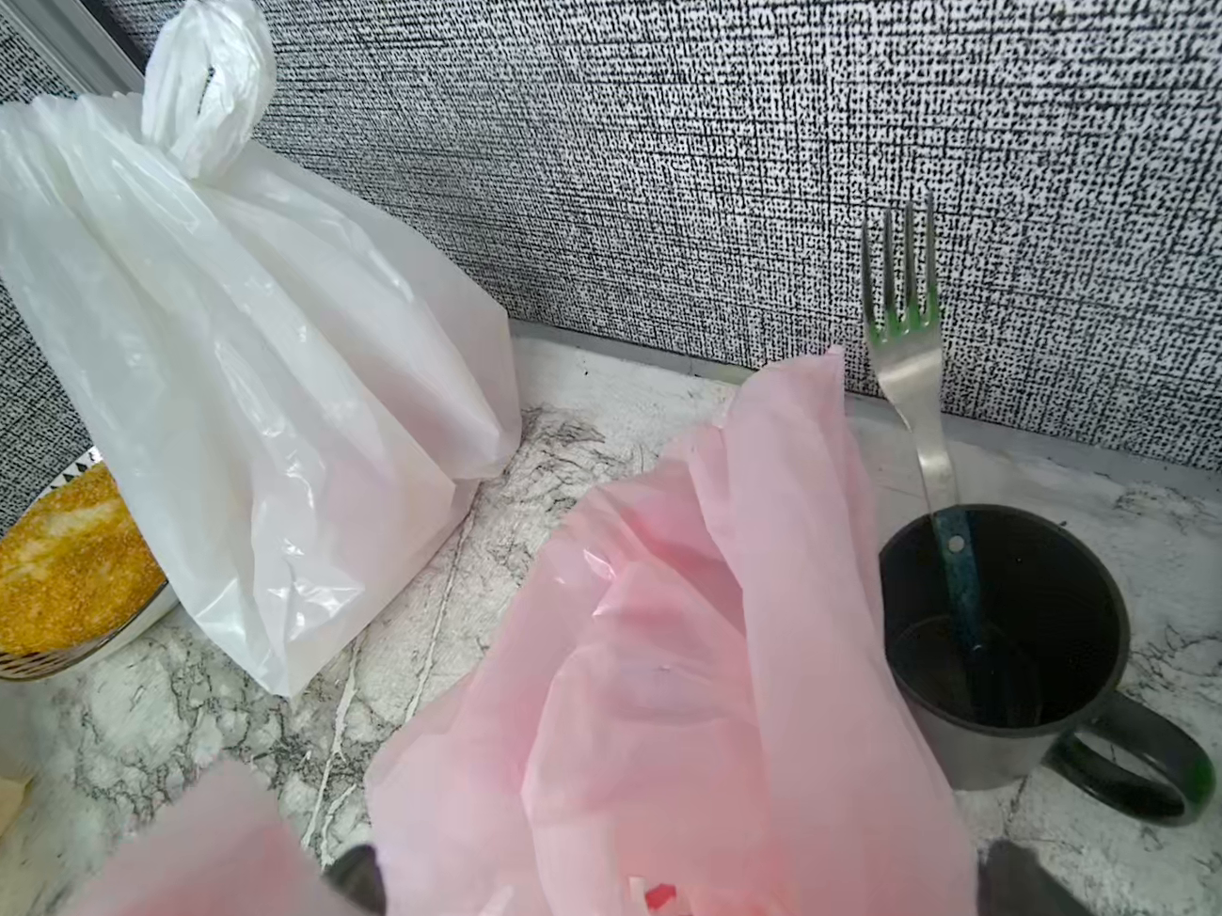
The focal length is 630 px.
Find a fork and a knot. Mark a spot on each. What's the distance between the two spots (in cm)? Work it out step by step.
Fork: at (915, 372), depth ≈ 21.3 cm
Knot: at (193, 124), depth ≈ 25.4 cm
Difference across the image ≈ 29.4 cm
Depth difference = 25.4 − 21.3 = 4.1 cm
Straight-line distance = √(difference across the image² + depth difference²) = √(29.4² + 4.1²) = 29.7 cm
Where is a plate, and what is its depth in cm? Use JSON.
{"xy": [40, 664], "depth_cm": 42.9}
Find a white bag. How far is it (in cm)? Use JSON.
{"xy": [244, 388], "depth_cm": 30.4}
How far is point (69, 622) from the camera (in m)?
0.428
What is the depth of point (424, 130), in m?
0.453
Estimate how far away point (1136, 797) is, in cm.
24.3
